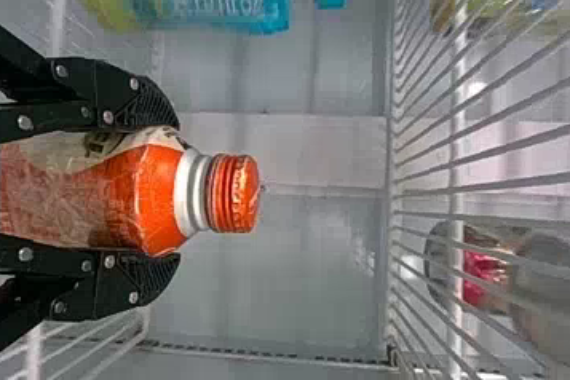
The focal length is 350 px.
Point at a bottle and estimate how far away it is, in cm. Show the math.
Position in the image: (112, 190)
Edge pixels: (128, 134), (128, 246)
Span in the image = 246 - 134 = 112 px
Actual span ≈ 4.4 cm
Depth = focal length · actual span / span in the image = 350 · 4.4 / 112 = 13.8 cm
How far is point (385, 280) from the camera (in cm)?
38.3
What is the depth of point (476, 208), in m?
0.393
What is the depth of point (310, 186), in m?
0.409
